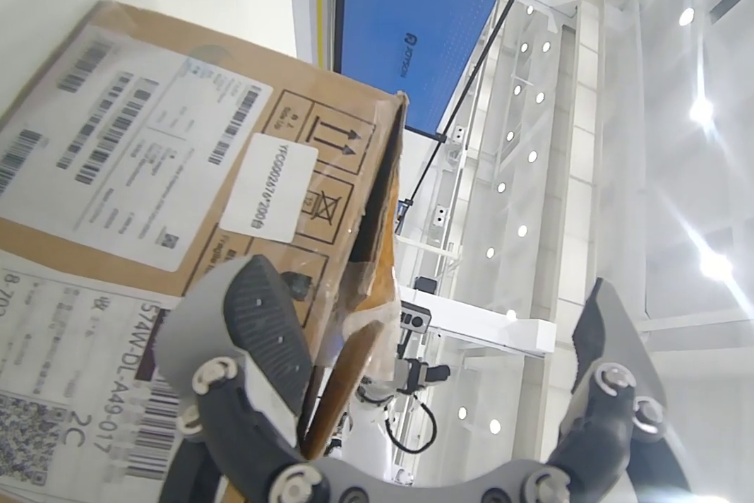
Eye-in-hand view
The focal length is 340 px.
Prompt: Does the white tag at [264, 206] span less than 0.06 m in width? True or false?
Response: True.

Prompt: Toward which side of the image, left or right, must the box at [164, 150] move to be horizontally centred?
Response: right

